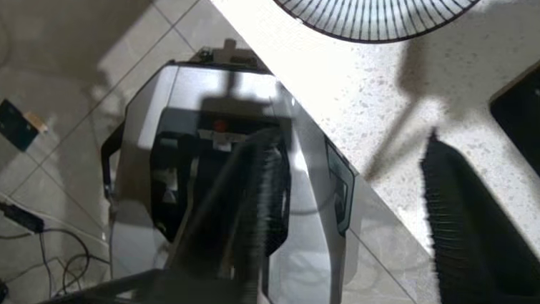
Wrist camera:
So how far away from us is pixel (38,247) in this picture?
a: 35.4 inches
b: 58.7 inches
b
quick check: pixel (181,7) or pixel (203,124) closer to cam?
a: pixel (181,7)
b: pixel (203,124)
b
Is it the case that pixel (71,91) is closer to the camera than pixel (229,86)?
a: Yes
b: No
b
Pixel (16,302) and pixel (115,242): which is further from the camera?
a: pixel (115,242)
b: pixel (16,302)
b
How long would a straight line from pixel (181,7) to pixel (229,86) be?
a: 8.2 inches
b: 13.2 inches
b
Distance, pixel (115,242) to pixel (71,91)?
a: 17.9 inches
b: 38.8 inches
a
